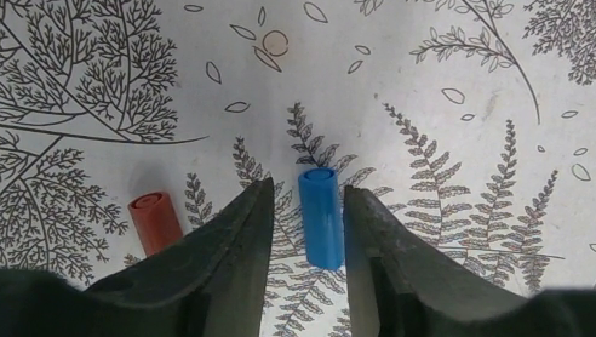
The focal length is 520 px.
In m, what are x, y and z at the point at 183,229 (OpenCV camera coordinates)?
(-0.035, 0.019, 0.164)

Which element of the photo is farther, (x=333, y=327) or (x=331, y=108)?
(x=333, y=327)

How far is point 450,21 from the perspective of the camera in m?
0.153

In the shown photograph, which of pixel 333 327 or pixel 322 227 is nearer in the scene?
pixel 322 227

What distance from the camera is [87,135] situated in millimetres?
148

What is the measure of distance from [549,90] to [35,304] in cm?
16.8

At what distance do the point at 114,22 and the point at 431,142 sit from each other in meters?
0.101

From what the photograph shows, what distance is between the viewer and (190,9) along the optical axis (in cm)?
13.9

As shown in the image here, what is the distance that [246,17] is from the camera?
143 millimetres

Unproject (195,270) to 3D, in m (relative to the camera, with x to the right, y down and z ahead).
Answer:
(-0.017, 0.017, 0.087)

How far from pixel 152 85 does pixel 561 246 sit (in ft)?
0.509

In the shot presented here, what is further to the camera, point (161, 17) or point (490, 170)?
point (490, 170)

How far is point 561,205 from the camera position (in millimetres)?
185

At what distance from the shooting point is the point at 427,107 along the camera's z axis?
16.2 cm

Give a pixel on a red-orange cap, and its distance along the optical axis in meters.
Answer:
(155, 218), 0.153 meters

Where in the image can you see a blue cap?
(321, 217)

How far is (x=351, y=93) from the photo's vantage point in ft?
0.512

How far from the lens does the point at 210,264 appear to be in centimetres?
8.9

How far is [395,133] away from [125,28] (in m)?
0.085
